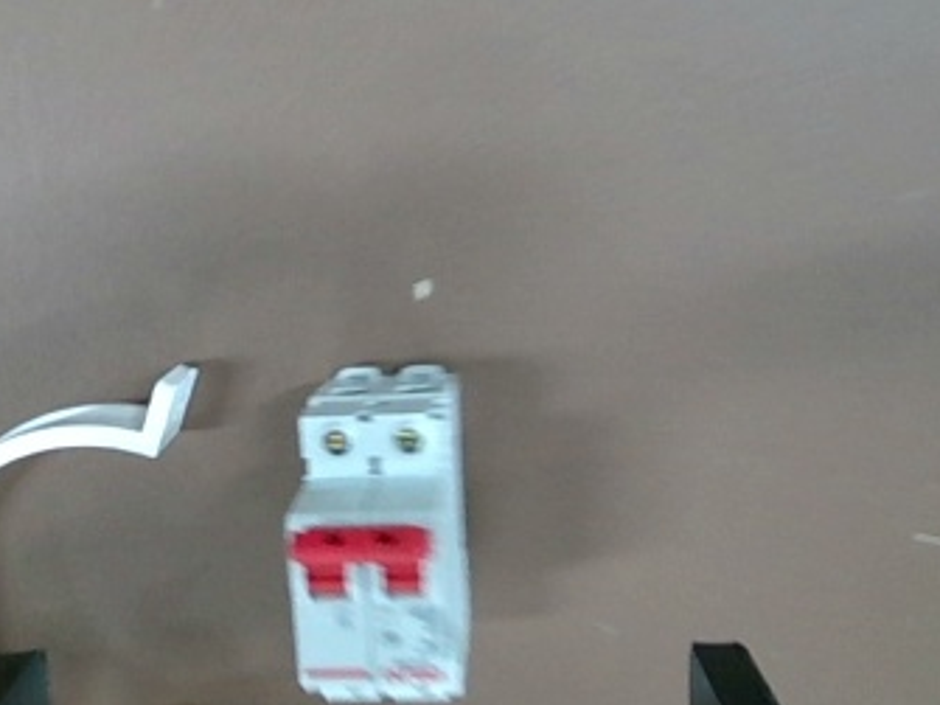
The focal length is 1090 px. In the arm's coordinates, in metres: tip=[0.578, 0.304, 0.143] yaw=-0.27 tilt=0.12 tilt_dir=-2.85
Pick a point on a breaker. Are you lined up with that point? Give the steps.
Breaker: at (374, 521)
Going straight down, the gripper lands at: (435, 440)
Gap right in the picture ~ -0.012 m
Gap up in the picture ~ -0.012 m
Picture right, in the arm's axes = (cos(yaw), sin(yaw)) = (cos(-0.27), sin(-0.27)) = (0.964, -0.267)
Picture up, in the arm's axes = (-sin(yaw), cos(yaw)) = (0.267, 0.964)
Move = gap right * picture right + gap up * picture up = -0.012 * (0.964, -0.267) + (-0.012) * (0.267, 0.964) = (-0.015, -0.008) m
Goal = tip + move = (0.578, 0.304) + (-0.015, -0.008) = (0.563, 0.296) m
Distance to move = sqrt((-0.015)**2 + (-0.008)**2) = 0.017 m
Lined up (within 0.02 m)? 0.017 < 0.02, so yes
